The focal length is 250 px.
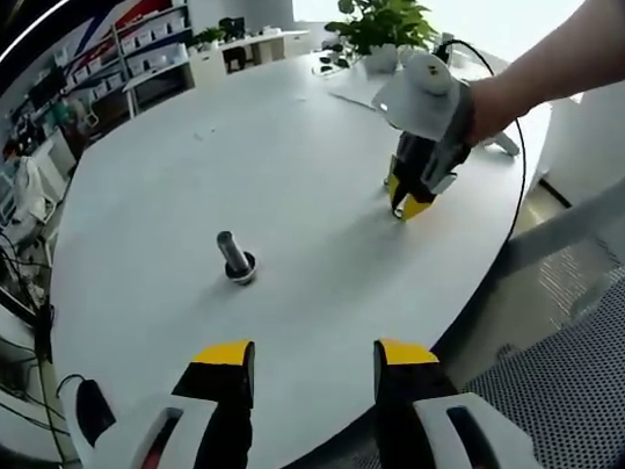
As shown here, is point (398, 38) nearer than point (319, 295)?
No

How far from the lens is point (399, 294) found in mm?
247

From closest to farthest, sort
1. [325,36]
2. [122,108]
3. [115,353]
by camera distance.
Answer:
[115,353] → [325,36] → [122,108]

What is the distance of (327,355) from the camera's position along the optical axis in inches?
8.39

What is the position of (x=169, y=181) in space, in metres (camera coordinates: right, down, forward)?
(-0.273, -0.101, 0.407)

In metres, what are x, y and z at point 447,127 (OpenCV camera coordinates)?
(0.116, -0.093, 0.175)

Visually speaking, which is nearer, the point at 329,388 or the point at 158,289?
the point at 329,388

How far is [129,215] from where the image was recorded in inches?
14.21

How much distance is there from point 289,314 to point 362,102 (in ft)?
1.79

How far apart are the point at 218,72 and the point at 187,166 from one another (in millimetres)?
2710

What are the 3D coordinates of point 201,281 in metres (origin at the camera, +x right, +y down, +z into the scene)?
(-0.134, 0.057, 0.271)

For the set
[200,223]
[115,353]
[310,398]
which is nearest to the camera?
[310,398]

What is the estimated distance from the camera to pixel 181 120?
0.61 m

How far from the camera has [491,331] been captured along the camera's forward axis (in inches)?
8.22

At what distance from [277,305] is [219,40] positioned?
3.65 metres

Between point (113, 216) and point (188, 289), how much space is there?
28.3 centimetres

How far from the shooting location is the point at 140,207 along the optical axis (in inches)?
14.61

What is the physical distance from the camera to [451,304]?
23.1 cm

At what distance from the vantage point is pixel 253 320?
0.24 metres

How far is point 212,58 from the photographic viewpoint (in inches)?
83.96

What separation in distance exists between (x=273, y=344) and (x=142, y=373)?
0.17m

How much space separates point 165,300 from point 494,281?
0.42 meters

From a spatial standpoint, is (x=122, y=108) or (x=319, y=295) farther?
(x=122, y=108)
